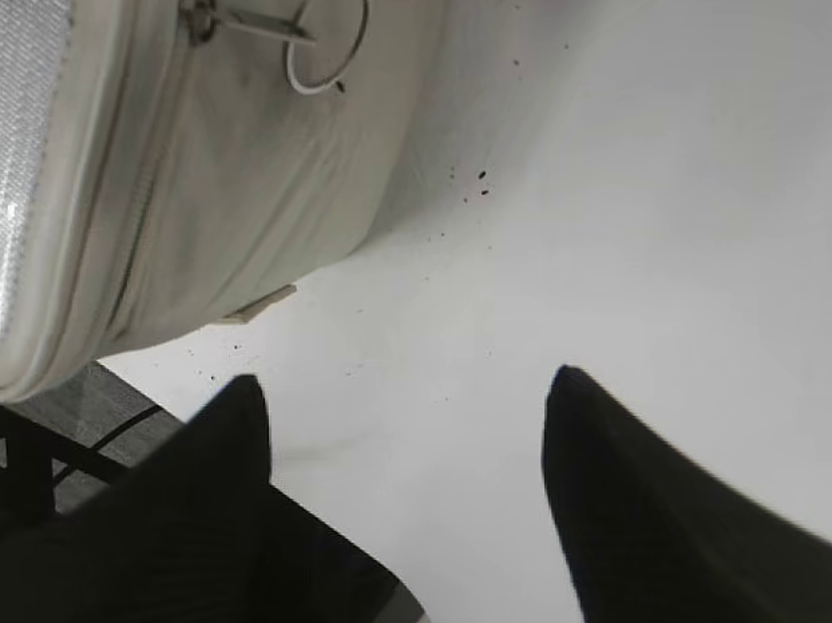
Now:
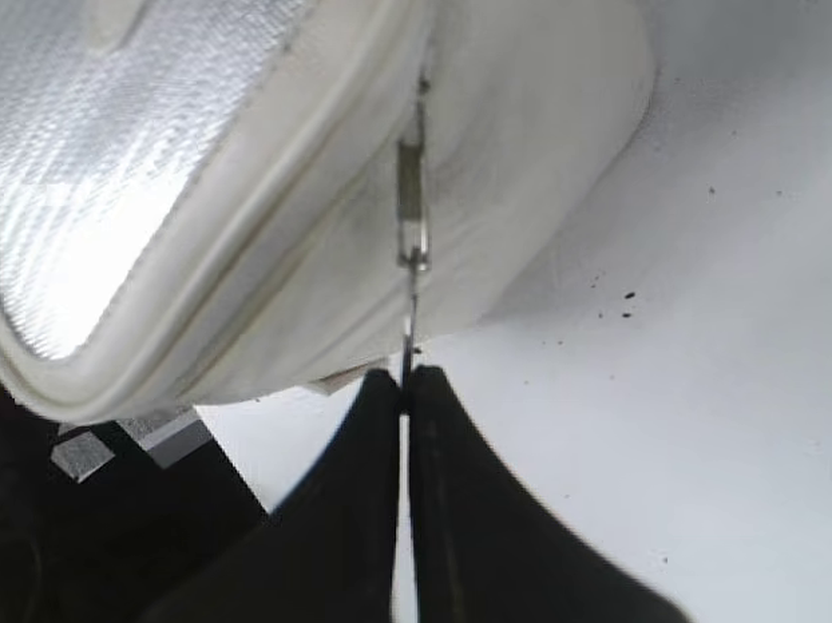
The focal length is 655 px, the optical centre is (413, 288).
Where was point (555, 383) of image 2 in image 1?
[448, 267]
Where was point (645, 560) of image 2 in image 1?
hidden
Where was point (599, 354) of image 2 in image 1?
[475, 232]
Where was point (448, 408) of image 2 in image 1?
on the gripper
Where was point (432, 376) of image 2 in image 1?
on the gripper
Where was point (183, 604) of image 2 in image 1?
on the gripper
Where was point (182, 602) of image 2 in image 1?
on the gripper
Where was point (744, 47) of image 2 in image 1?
out of view
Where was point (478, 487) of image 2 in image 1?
on the gripper
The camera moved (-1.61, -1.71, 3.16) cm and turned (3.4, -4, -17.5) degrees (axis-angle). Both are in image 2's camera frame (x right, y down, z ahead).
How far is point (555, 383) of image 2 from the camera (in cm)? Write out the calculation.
In image 1: (448, 267)
Lens distortion: small
With the camera's turn undone = (448, 267) rotated by (-3.4, 4, 17.5) degrees = (492, 324)
Parallax in x = 492 - 555 = -63 px
Pixels from centre = 492 - 413 = 79 px
Depth = (focal length * move right - pixels from centre * move ahead) / parallax = (655 * (-1.61) - 79 * 3.16) / (-63) = (-1054.55 - 249.64) / (-63) = -1304.19 / (-63) = 20.7 cm
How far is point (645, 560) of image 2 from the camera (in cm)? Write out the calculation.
In image 1: hidden, so can't triangulate
Estimated depth ~ 20.3 cm
